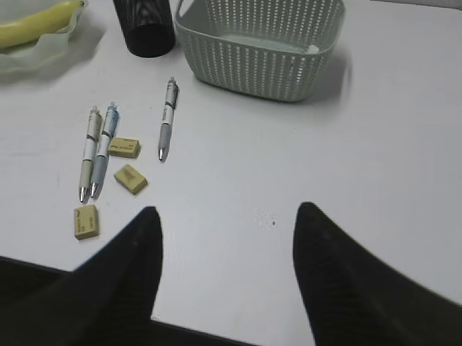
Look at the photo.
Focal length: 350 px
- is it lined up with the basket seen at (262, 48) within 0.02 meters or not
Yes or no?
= No.
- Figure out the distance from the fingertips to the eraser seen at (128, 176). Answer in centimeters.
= 29.4
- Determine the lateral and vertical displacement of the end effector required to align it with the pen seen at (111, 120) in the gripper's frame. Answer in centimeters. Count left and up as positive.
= 14.1, -6.7
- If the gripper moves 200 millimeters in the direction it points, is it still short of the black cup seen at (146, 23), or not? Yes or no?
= Yes.
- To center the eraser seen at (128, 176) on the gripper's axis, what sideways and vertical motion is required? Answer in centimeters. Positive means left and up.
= 10.6, -10.6
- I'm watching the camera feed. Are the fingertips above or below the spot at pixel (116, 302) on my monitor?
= Above.
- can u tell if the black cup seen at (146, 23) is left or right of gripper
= left
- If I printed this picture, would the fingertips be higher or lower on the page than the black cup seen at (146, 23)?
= Lower.
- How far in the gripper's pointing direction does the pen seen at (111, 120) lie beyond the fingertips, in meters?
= 0.330
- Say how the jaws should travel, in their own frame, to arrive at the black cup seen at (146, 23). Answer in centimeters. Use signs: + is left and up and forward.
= 10.4, 4.1, 42.5
